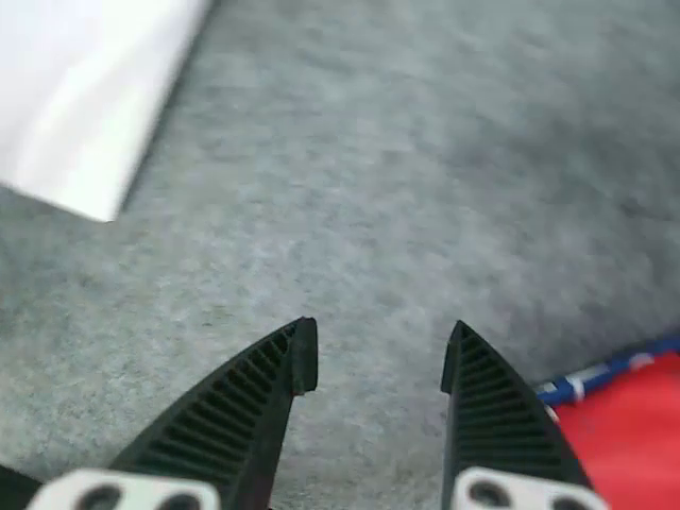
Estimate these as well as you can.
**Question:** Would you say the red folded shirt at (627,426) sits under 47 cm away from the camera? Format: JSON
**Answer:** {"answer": true}

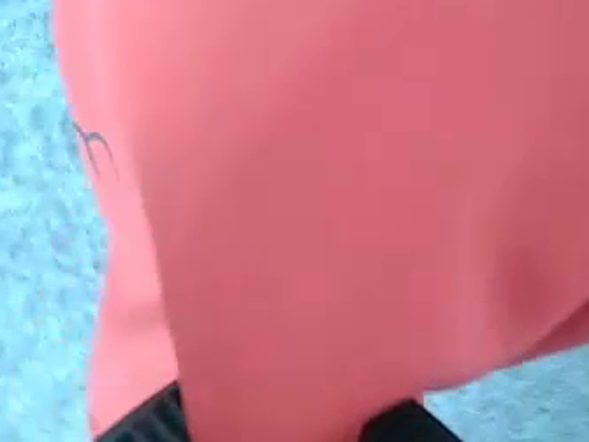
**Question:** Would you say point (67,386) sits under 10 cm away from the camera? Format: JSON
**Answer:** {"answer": false}

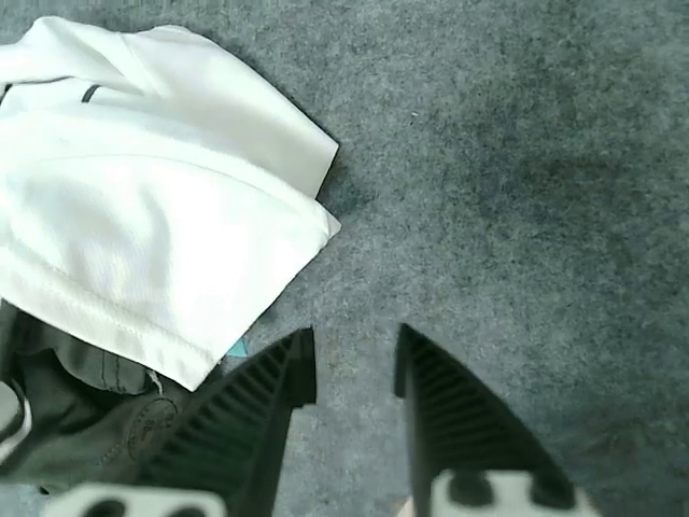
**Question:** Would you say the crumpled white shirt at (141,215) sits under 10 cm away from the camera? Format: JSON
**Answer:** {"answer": false}

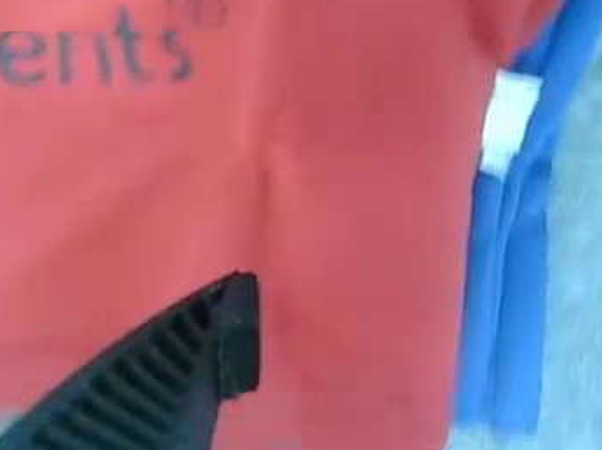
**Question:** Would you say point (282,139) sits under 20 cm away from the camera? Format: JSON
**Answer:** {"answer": true}

